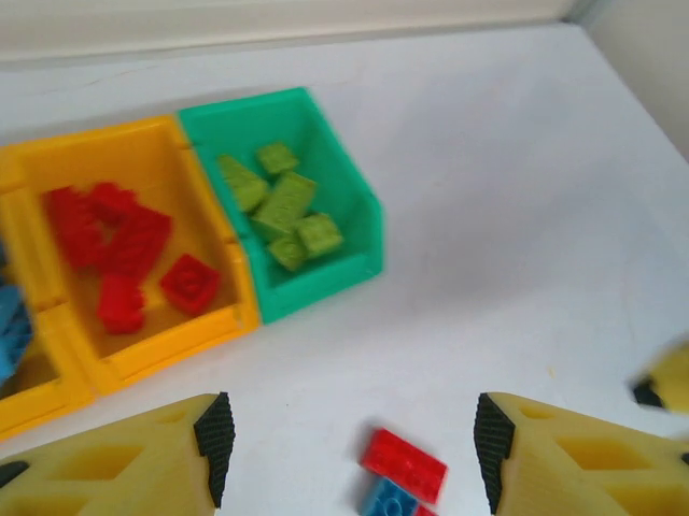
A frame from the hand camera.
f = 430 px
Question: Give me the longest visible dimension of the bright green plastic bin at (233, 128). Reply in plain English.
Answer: I'd say 7.2 inches.

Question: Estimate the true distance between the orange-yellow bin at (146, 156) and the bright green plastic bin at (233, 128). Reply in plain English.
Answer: About 3.0 inches apart.

